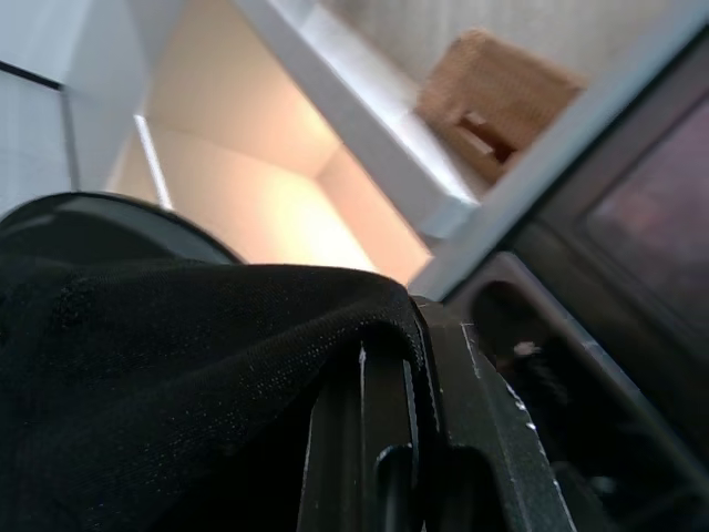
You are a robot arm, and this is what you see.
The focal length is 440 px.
Q1. Check the photo: how much farther is the point at (382, 123) than the point at (653, 75) in metres?
A1. 0.067

Q2. Taking 0.4 m as the threshold, is the point at (692, 294) beyond it from the camera? Return a boolean.
A2. false

Q3. Which is nearest the camera out of the point at (180, 67) and the point at (656, 108)?
A3. point at (656, 108)

Q4. i need the depth for the point at (607, 78)
(in metres)
A4. 0.272

Q5. Please verify whether the lens is less than 0.4 m from the point at (706, 95). Return a boolean.
A5. true

